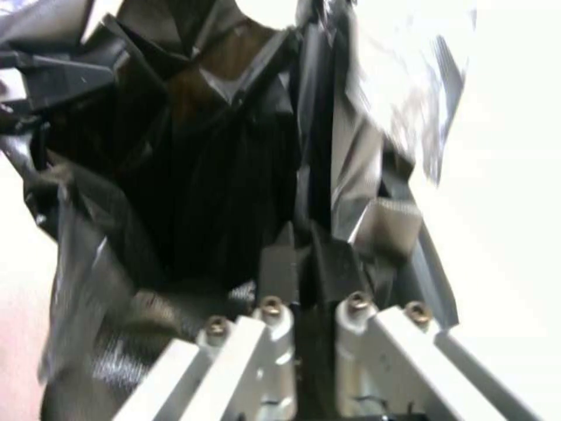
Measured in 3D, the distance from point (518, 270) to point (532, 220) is 33 mm.
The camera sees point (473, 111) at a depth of 245 mm.
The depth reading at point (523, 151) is 235 mm.
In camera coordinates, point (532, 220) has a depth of 235 mm.
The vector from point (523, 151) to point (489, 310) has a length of 106 mm.
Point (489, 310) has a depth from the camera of 249 mm.
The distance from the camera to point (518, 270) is 241 mm.
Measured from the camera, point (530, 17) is 228 mm away.
